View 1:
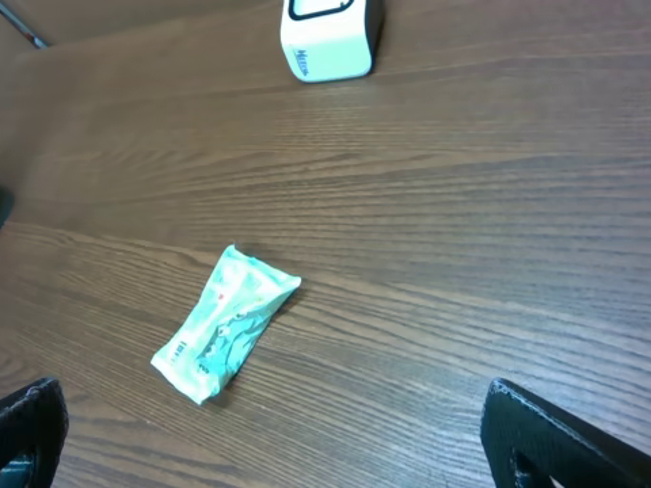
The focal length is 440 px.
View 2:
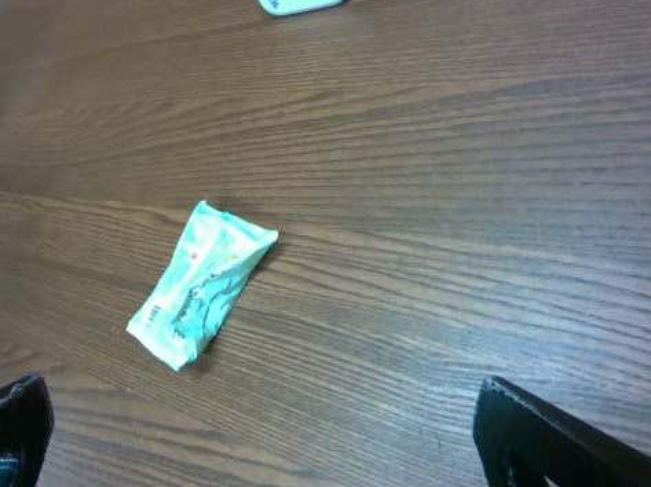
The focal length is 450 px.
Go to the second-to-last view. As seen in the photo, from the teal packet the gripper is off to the right.
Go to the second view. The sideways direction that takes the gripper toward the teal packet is left.
